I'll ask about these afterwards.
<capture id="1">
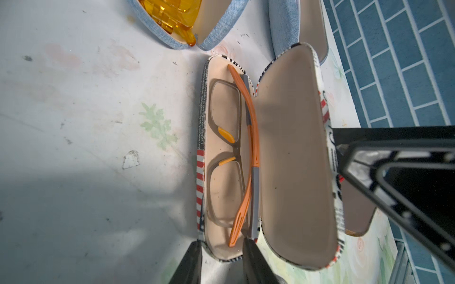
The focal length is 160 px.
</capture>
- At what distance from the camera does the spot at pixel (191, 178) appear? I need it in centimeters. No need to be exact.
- 13 centimeters
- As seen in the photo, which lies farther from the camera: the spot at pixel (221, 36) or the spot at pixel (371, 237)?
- the spot at pixel (371, 237)
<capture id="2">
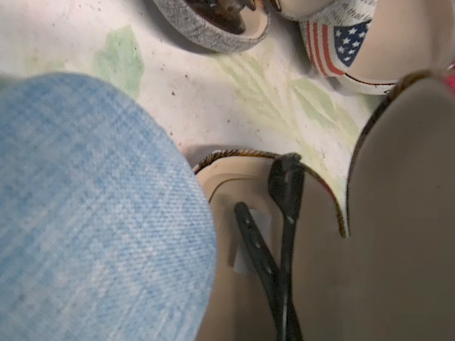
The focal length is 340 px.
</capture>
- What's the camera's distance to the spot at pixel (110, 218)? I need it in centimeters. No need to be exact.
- 6 centimeters
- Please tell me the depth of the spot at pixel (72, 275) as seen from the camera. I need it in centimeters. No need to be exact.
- 6 centimeters
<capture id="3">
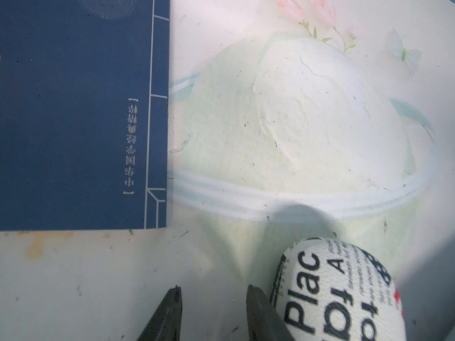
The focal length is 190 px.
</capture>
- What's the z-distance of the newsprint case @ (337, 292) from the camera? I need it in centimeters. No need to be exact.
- 8 centimeters
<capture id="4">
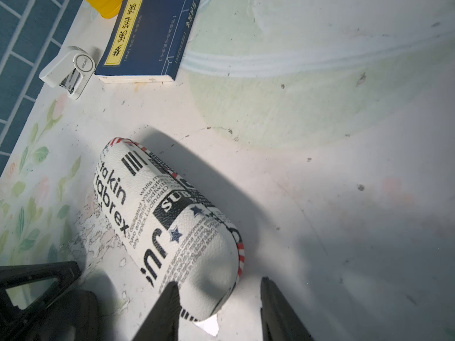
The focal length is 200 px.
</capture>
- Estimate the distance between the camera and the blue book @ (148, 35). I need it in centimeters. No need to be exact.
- 23 centimeters
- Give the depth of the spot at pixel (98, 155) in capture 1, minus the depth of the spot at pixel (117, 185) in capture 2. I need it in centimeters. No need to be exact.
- 3 centimeters
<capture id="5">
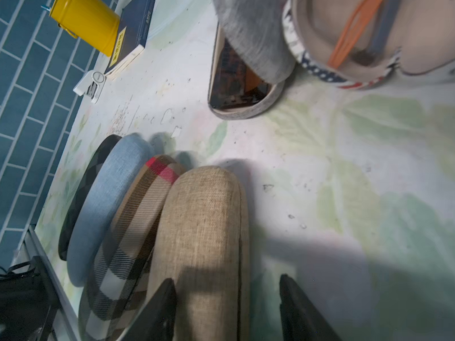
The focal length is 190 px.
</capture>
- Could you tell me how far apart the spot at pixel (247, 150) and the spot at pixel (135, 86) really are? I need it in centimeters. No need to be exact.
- 28 centimeters
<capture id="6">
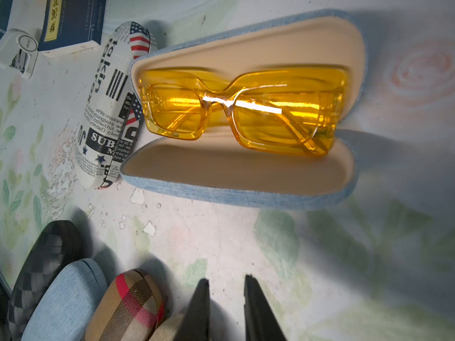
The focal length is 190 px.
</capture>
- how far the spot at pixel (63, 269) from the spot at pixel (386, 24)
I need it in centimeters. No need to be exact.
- 35 centimeters
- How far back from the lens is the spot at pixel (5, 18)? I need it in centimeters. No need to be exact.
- 42 centimeters
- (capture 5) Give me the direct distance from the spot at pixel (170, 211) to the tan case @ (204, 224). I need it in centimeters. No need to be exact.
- 3 centimeters
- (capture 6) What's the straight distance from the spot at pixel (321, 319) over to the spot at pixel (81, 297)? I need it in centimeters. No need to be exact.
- 22 centimeters
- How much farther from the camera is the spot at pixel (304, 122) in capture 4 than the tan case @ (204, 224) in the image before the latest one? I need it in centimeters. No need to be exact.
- 3 centimeters
